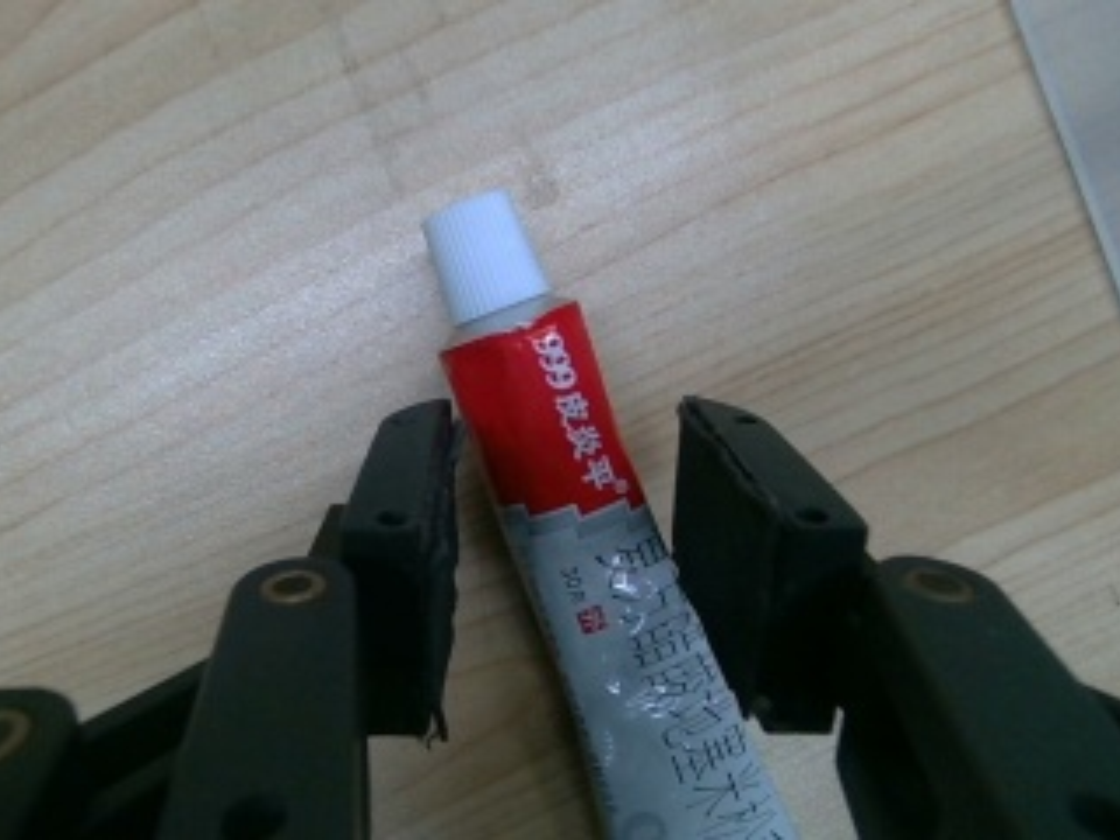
The estimated depth of the red glue tube from the camera is 9.0 centimeters.
From the image, the width of the white cap is estimated at 1.3 centimeters.
